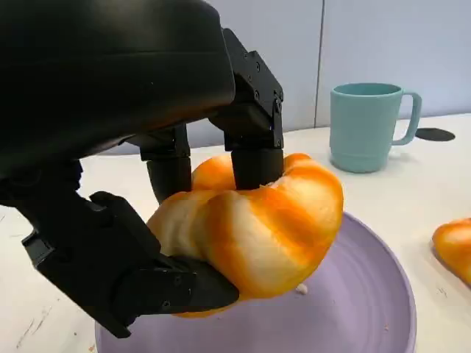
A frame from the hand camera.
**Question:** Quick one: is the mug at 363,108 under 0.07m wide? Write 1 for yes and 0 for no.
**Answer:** 0

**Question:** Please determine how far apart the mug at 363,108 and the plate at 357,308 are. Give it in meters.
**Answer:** 0.216m.

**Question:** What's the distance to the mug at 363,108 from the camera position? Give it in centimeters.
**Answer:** 31.9cm.

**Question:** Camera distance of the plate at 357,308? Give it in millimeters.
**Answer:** 190mm.

